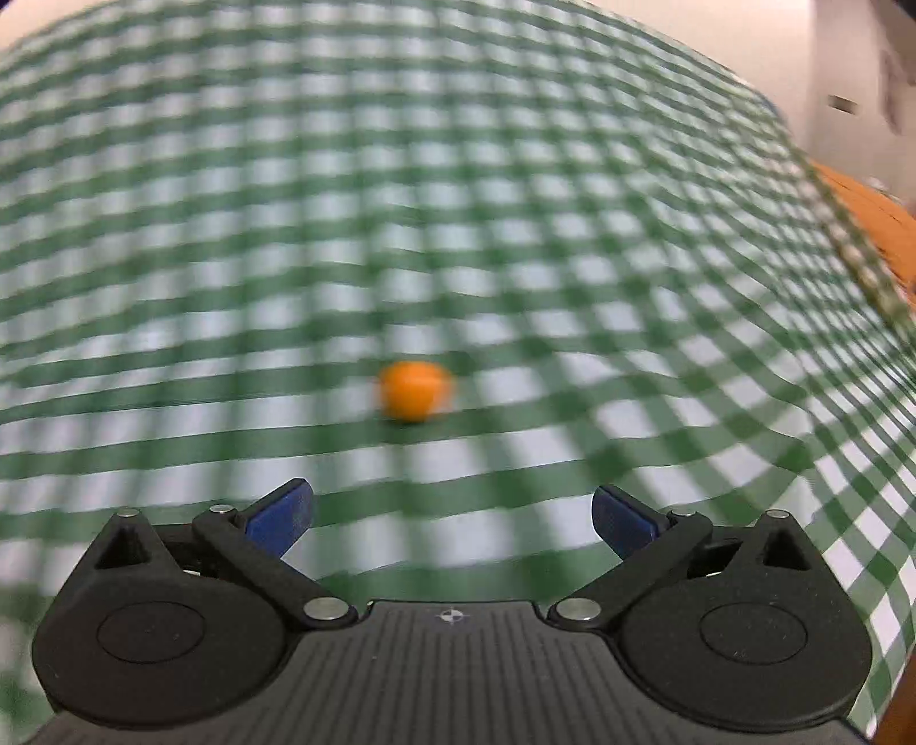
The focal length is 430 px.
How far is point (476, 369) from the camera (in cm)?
30.8
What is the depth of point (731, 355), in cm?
31.5
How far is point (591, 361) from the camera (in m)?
0.308
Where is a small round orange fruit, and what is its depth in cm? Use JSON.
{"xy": [415, 389], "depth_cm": 26.0}
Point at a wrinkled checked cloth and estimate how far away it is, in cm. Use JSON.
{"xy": [256, 205], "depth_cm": 37.7}
